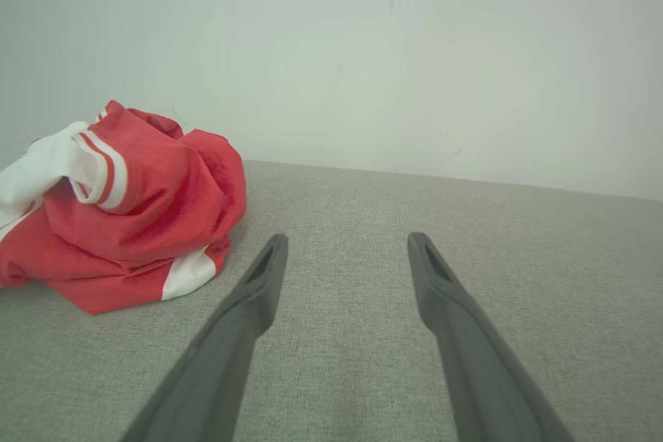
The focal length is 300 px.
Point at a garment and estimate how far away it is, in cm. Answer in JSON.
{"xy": [118, 198], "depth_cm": 16.8}
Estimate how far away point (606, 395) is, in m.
0.189
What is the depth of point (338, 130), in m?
0.600
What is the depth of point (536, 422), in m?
0.052
